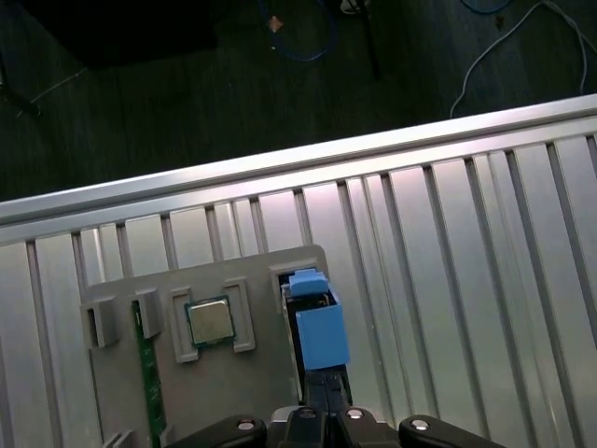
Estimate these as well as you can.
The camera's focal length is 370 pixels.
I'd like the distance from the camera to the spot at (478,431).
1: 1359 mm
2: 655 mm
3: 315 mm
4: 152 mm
3: 315 mm
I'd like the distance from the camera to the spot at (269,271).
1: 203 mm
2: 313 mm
2: 313 mm
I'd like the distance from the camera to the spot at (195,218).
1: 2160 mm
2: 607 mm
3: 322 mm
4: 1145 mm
3: 322 mm
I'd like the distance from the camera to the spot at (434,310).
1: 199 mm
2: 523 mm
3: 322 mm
3: 322 mm
